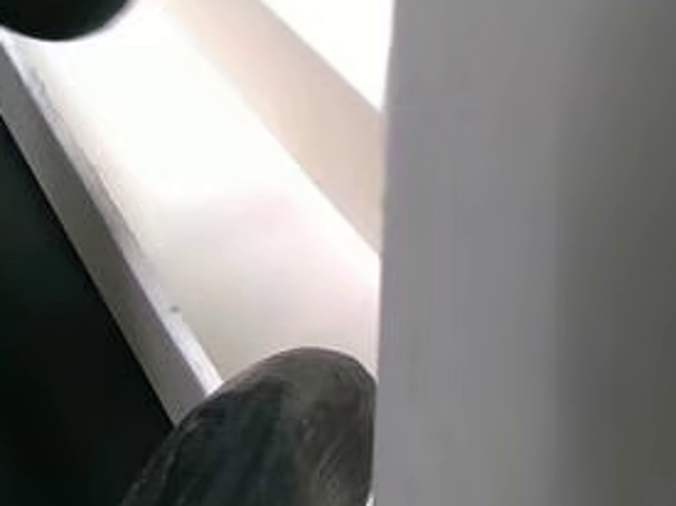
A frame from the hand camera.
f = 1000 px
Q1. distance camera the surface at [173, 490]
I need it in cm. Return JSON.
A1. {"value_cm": 6.9}

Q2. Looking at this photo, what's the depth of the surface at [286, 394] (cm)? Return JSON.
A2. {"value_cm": 7.9}

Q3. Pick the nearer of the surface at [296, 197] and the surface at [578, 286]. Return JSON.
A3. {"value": "surface at [578, 286]"}

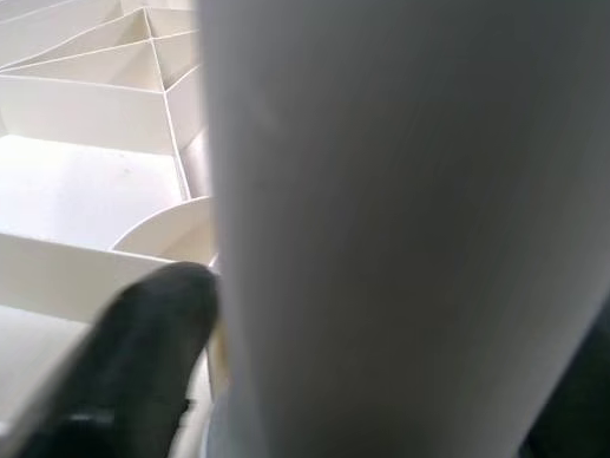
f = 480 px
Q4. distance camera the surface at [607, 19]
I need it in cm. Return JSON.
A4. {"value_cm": 3.7}

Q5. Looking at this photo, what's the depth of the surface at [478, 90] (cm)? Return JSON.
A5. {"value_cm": 4.1}

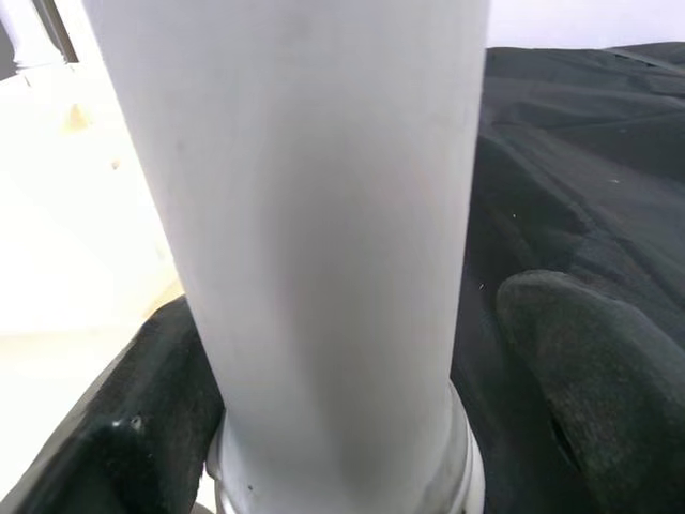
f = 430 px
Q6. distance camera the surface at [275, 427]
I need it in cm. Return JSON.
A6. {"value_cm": 6.1}

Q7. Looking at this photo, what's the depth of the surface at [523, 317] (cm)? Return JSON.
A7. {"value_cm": 8.7}

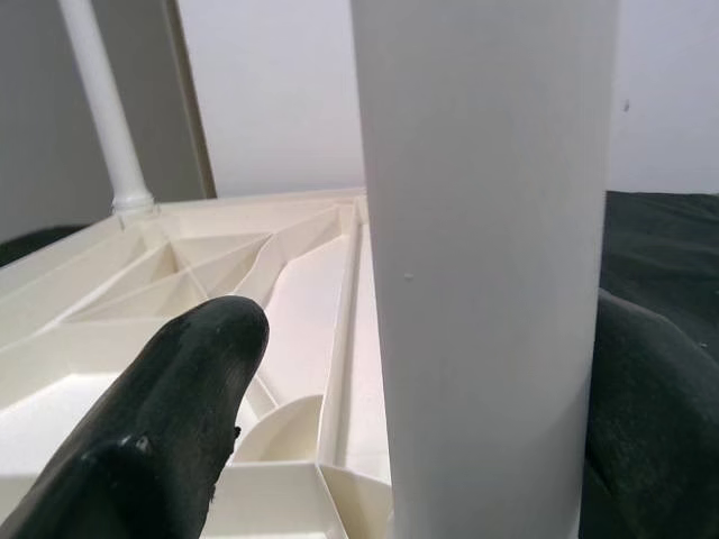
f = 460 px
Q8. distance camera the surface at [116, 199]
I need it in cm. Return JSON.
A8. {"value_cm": 53.1}

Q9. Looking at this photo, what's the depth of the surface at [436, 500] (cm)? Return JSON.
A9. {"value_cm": 7.3}

